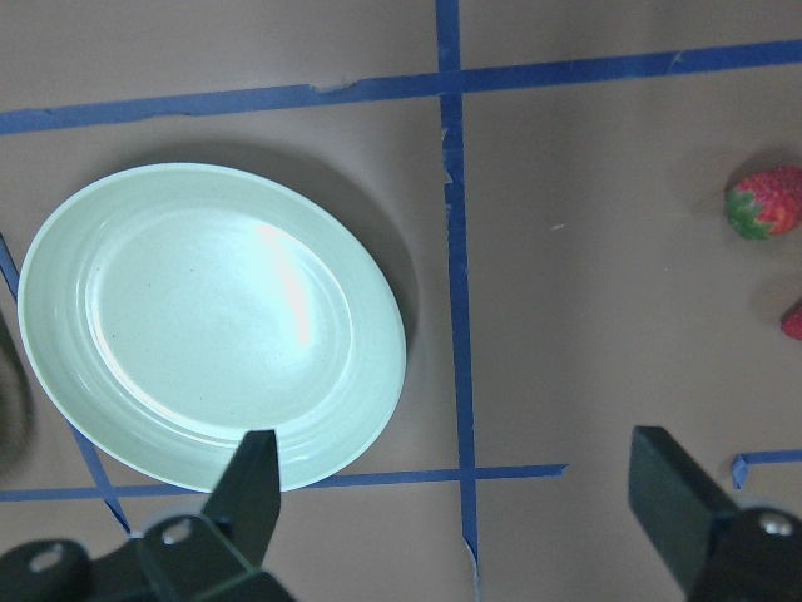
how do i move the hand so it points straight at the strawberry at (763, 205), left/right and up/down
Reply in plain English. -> To point right at the strawberry at (763, 205), I need to shift 14.3 cm to the right and 5.8 cm up.
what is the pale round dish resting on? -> it's on the tan surface, over some of the blue tape.
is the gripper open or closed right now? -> it's open
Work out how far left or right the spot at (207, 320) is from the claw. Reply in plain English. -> With respect to the gripper tips, the lateral displacement of the spot at (207, 320) is 12.4 cm to the left.
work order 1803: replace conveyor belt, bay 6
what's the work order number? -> 1803
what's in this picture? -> a robot gripper is over a tan surface marked with blue tape, with a pale green plate on the left and red strawberries at the right edge.
